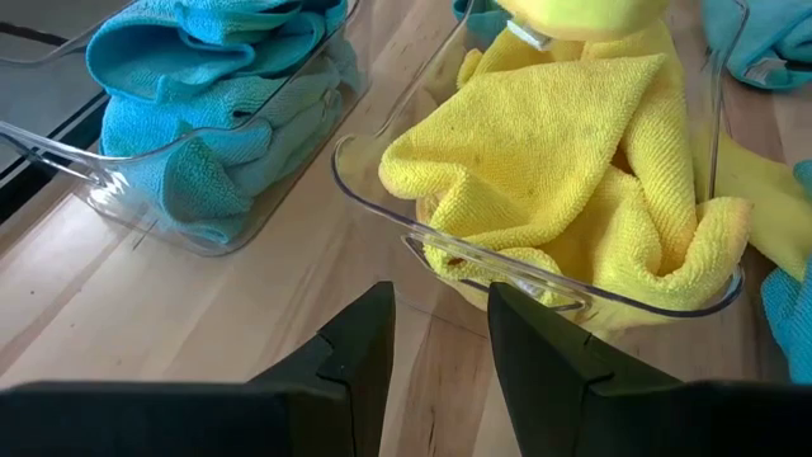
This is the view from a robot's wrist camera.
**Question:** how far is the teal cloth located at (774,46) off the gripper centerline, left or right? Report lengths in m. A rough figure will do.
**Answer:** right: 0.31

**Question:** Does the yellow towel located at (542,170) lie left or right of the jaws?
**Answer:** right

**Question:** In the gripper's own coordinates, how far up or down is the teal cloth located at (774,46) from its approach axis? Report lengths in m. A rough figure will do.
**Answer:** up: 0.09

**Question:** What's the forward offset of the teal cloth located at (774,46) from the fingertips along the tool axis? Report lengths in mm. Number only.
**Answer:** 302

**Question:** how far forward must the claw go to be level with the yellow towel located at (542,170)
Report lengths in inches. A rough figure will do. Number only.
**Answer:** 4

